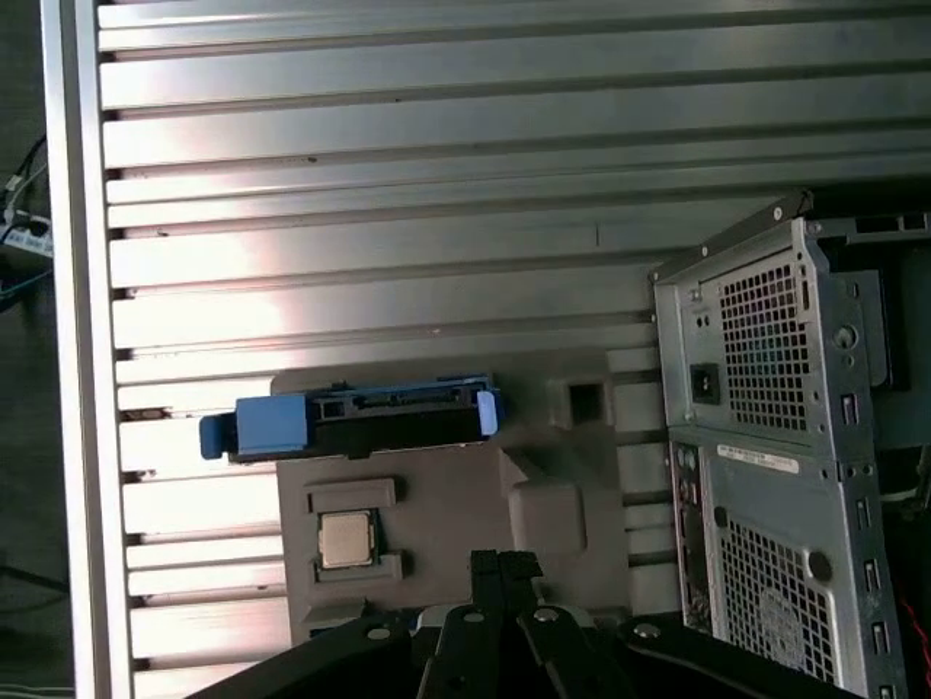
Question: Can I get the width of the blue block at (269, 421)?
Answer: 0.026m.

